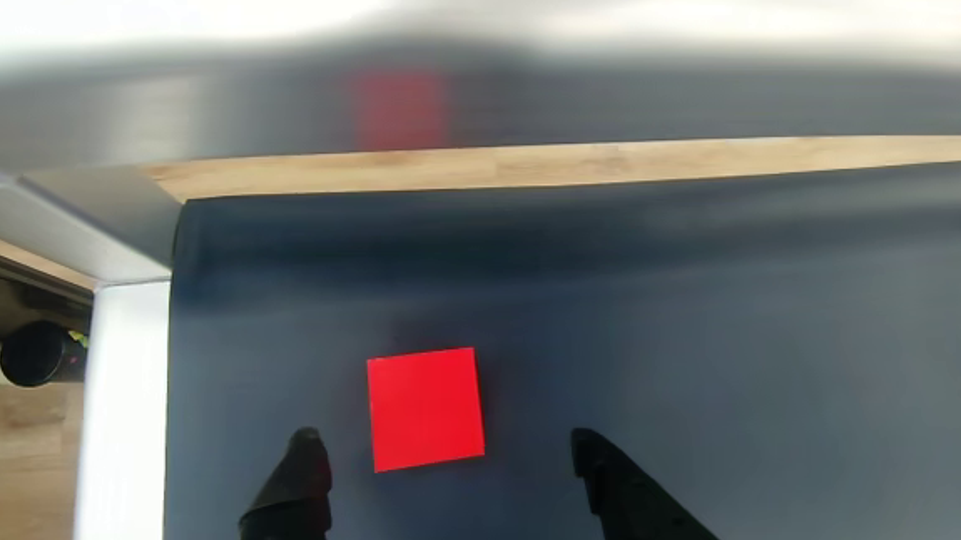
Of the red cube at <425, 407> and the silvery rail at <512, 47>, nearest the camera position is the silvery rail.
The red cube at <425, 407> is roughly 30 mm across.
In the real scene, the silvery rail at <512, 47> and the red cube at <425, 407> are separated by 86 mm, point to point.
